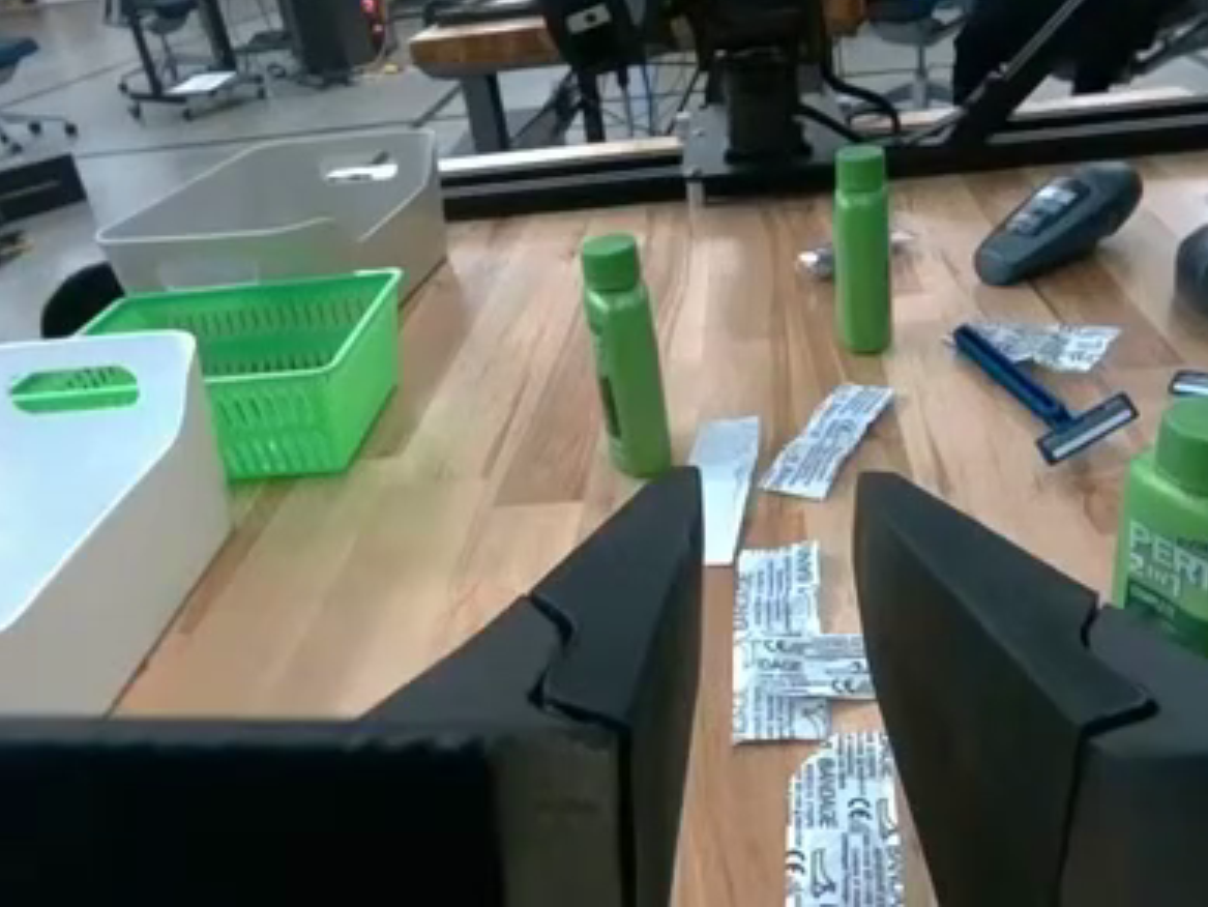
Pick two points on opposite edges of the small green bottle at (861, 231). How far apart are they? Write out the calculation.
Real size ≈ 9.9 cm
Edges: (861, 147), (861, 352)
Size in the image = 352 - 147 = 205 px
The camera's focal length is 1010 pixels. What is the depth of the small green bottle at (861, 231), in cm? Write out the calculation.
Depth = focal length * real size / size in the image = 1010 * 9.9 / 205 = 48.8 cm
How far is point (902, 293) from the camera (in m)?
0.549
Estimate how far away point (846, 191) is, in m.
0.461
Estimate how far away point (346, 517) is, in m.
0.421
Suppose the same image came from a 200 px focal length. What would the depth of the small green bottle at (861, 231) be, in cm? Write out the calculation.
Depth = focal length * real size / size in the image = 200 * 9.9 / 205 = 9.7 cm
